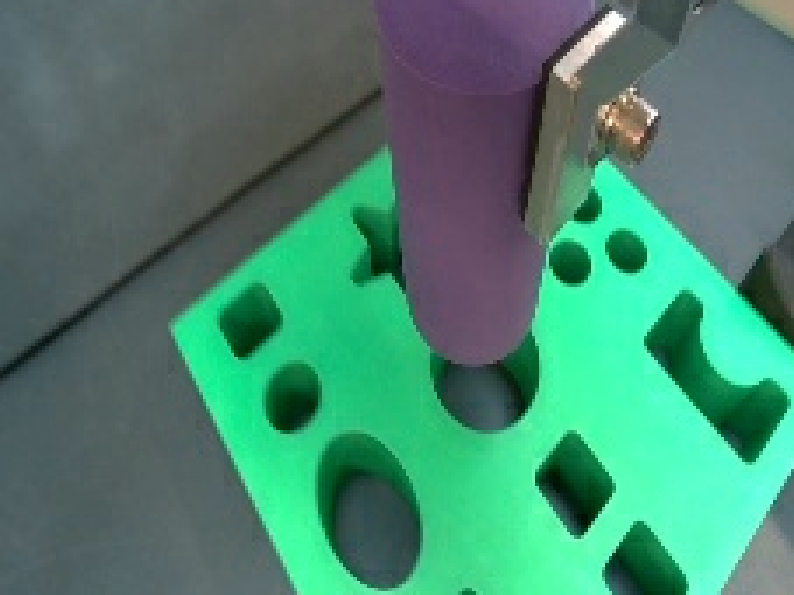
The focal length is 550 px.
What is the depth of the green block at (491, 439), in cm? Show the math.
True size ≈ 23.2 cm
Edges: (300, 594), (709, 265)
Size in the image = √((709 - 300)² + (594 - 265)²) = 525 px
Depth = focal length · true size / size in the image = 550 · 23.2 / 525 = 24.3 cm
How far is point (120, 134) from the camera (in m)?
0.327
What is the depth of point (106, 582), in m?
0.267
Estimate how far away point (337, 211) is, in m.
0.303
